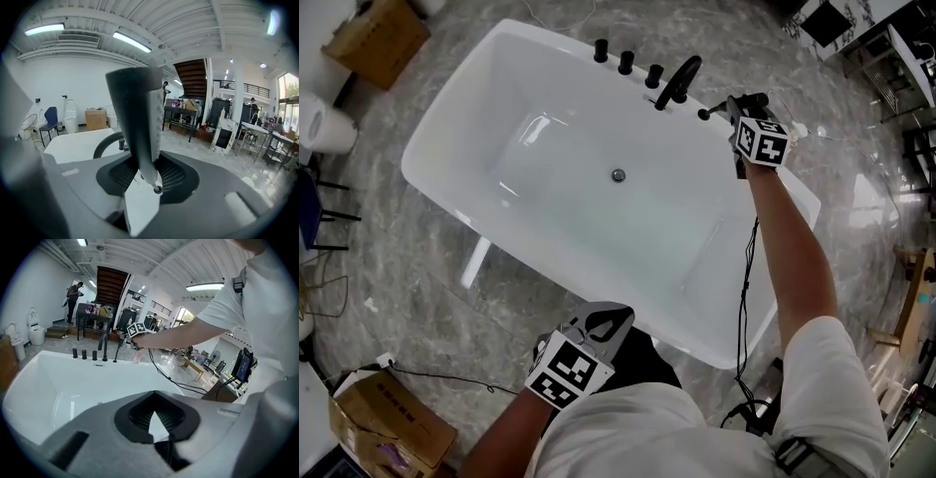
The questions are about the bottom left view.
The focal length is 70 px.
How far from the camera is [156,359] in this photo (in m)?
2.65

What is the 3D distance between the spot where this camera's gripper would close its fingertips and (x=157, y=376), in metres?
0.69

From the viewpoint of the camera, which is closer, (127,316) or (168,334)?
(168,334)

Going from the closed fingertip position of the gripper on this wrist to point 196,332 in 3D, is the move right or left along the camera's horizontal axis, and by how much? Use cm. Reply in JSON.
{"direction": "right", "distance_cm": 17.5}

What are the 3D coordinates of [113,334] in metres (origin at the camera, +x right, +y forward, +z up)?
(-1.435, 2.439, 0.851)

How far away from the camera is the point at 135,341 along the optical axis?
0.42m

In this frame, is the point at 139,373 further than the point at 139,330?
Yes

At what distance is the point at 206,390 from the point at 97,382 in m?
2.91

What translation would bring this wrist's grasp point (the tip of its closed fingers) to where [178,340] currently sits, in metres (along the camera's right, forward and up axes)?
(0.113, 0.190, 0.126)

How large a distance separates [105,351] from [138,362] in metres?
0.37

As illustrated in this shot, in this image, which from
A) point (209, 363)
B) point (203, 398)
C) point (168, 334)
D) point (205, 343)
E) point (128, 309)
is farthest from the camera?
point (205, 343)

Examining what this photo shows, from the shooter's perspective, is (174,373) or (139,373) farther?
(174,373)

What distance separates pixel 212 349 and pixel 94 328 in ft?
24.32

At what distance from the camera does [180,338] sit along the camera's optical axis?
0.29 meters

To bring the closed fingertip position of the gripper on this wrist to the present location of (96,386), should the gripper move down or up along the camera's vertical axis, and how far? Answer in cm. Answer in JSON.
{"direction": "down", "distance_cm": 16.2}

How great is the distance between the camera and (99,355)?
1515 mm

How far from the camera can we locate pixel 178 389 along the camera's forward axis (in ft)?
2.24

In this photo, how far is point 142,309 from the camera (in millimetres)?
2426

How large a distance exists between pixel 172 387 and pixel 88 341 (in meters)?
2.73

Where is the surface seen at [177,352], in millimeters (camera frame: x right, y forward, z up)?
(1562, 4144, 278)

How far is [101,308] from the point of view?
1.80 metres

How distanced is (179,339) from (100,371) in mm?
676

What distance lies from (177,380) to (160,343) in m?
1.85

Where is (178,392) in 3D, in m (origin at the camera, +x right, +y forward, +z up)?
(0.273, 0.656, -0.361)

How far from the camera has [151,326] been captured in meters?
3.25

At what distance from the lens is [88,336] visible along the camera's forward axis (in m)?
2.02

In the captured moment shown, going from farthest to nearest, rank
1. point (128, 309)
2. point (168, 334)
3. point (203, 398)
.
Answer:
point (128, 309) > point (203, 398) > point (168, 334)
